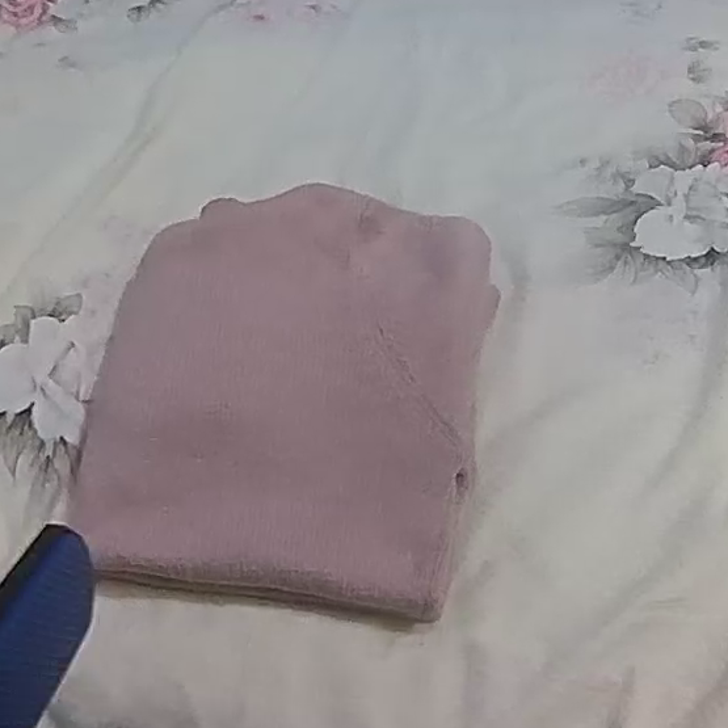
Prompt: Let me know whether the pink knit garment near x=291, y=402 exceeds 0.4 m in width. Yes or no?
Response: no

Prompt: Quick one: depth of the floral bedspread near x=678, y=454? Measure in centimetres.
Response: About 45.6 cm from the camera.

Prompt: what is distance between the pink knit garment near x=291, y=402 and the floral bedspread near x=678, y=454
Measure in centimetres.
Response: They're about 22.9 cm apart.

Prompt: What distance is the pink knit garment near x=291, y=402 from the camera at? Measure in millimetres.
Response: The camera is 429 mm from the pink knit garment near x=291, y=402.

